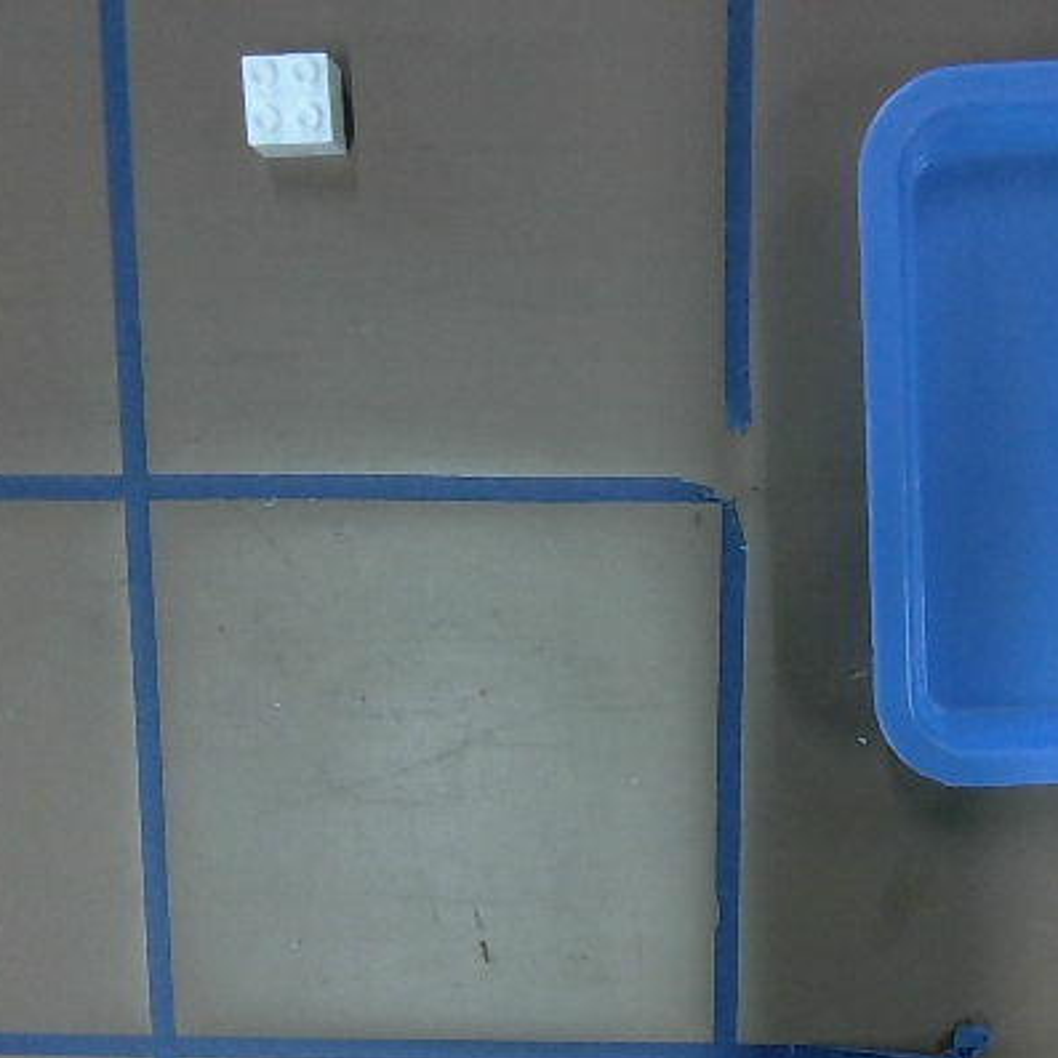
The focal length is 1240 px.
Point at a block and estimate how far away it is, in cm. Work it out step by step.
Position in the image: (294, 91)
Endpoints: (290, 55), (297, 156)
Apparent span = √((297 − 290)² + (156 − 55)²) = 101 px
Physical span ≈ 3.6 cm
Distance from the camera = focal length × physical span / apparent span = 1240 × 3.6 / 101 = 44.2 cm
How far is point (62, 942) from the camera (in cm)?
52.4
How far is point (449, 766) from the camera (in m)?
0.511
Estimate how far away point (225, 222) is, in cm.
48.2
